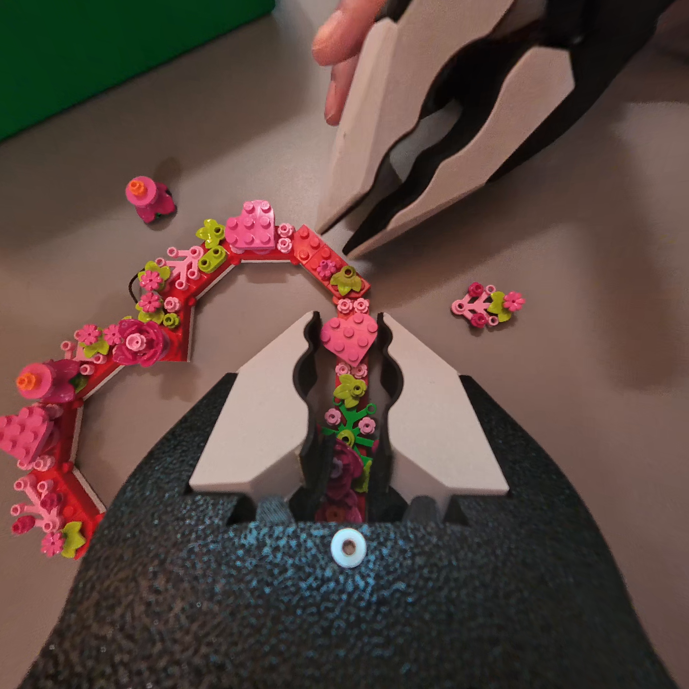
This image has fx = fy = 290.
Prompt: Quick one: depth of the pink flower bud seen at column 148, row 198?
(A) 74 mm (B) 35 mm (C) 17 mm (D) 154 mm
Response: (D) 154 mm

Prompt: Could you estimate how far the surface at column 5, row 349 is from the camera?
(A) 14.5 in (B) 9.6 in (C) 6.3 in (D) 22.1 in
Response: (C) 6.3 in

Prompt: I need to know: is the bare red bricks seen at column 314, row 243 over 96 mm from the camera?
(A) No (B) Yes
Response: (B) Yes

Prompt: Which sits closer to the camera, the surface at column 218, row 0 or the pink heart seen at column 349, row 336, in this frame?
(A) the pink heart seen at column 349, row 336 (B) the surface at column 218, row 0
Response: (A) the pink heart seen at column 349, row 336

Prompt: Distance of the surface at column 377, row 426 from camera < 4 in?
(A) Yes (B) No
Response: (B) No

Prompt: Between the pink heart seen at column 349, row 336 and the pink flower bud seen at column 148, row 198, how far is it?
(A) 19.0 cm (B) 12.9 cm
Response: (B) 12.9 cm

